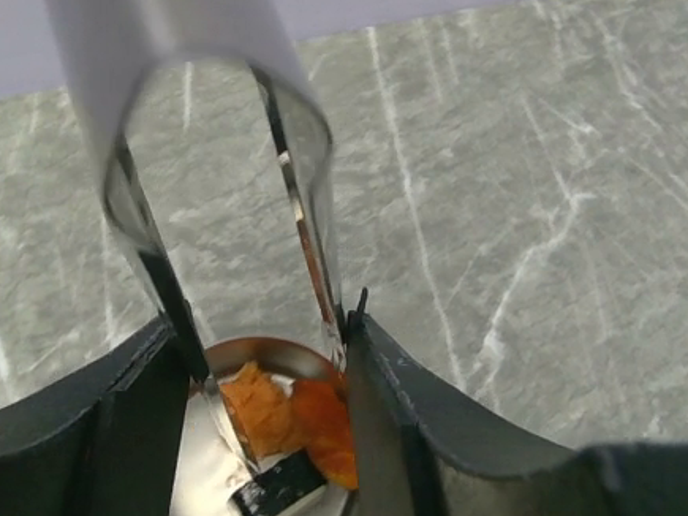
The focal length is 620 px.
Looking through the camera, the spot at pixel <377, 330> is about 12.7 cm away.
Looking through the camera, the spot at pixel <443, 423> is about 8.3 cm away.
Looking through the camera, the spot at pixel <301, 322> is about 36.8 cm away.
